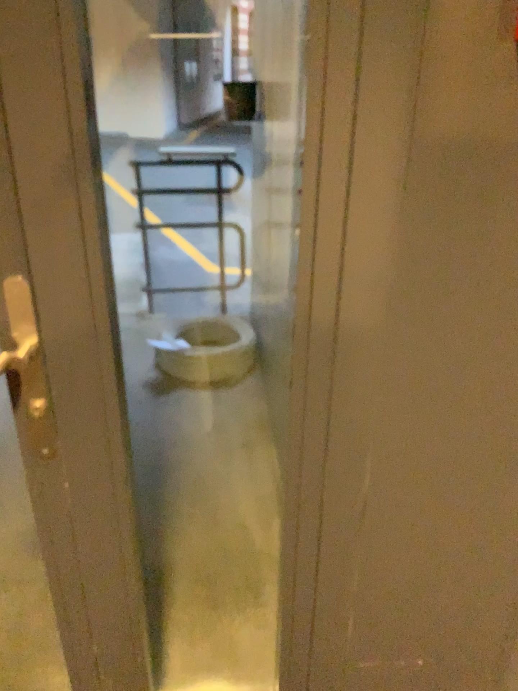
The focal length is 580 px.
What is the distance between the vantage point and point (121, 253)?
2.12 meters

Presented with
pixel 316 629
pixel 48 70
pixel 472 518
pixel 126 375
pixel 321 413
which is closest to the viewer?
pixel 48 70

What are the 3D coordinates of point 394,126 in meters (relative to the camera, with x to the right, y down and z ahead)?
(0.16, -0.25, 0.70)

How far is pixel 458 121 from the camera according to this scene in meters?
0.70

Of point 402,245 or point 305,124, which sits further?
point 402,245

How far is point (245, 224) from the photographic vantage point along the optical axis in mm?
2254

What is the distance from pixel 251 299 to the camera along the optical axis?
2.61 meters

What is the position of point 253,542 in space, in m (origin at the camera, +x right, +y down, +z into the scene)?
(-0.01, 0.67, 1.90)

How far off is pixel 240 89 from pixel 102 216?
0.94 meters

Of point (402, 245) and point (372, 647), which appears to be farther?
point (372, 647)

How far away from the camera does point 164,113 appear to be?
157 centimetres

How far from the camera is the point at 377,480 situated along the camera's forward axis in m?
0.95

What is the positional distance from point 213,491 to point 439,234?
1561 millimetres

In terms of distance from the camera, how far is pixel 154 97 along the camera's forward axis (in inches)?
74.5

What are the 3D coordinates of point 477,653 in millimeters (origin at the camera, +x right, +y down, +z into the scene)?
(442, 634, 1171)

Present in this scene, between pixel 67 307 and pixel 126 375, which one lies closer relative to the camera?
pixel 67 307

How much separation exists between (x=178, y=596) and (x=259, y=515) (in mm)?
409

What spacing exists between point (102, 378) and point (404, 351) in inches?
17.1

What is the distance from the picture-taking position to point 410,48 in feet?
2.17

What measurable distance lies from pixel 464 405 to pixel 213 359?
148cm

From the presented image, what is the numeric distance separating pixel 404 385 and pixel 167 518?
135 cm

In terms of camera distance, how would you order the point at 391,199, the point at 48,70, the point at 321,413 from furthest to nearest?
the point at 321,413 > the point at 391,199 > the point at 48,70

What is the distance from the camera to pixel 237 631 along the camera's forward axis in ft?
5.26
